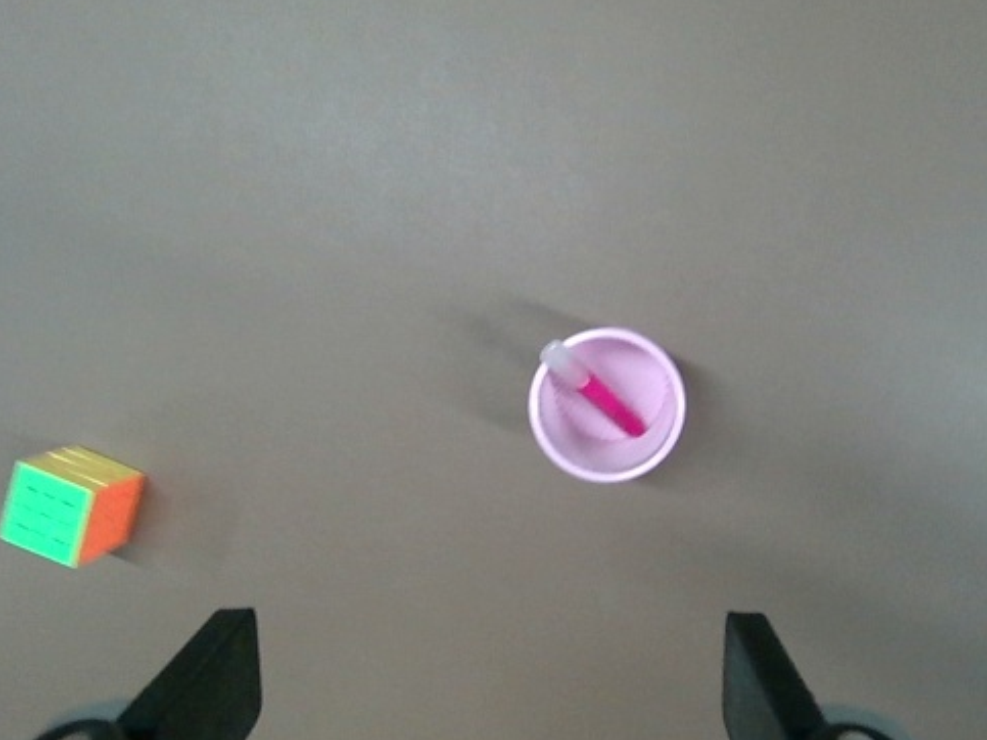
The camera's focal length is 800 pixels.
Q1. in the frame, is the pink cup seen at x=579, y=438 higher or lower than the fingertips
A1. higher

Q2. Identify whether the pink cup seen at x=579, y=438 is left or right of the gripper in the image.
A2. right

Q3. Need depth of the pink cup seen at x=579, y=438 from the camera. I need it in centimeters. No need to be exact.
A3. 53

